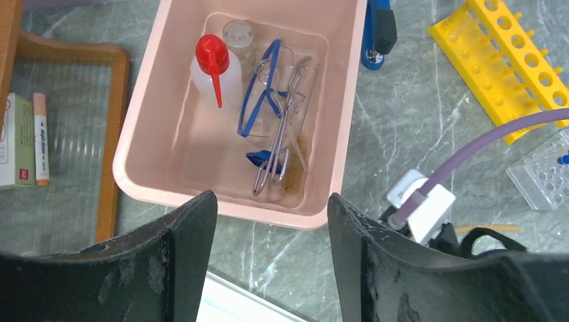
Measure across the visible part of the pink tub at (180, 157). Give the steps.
True size ≈ 21.3 cm
Opposite edges: (136, 85), (350, 117)
Apparent size = sqrt((350 - 136)^2 + (117 - 85)^2) = 216 px
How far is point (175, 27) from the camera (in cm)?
31.8
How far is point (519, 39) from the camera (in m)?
0.402
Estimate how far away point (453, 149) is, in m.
0.458
